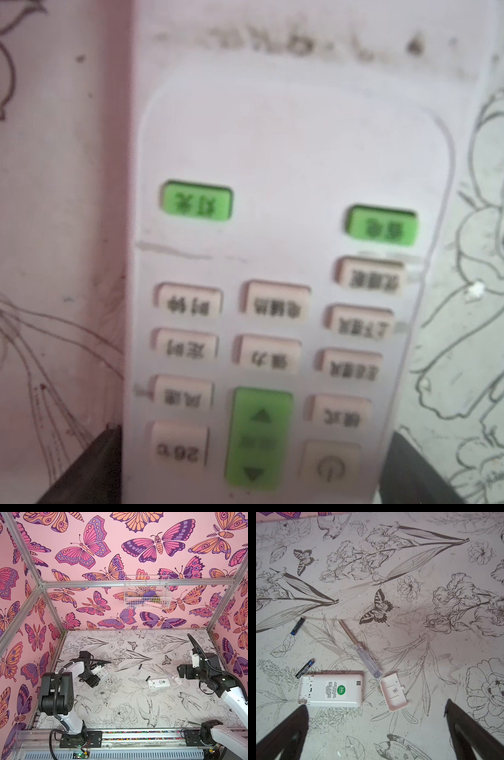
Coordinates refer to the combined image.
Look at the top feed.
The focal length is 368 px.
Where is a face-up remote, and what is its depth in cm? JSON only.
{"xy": [291, 150], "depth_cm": 5.8}
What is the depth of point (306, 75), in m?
0.056
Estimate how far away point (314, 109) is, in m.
0.057
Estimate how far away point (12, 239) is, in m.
0.082
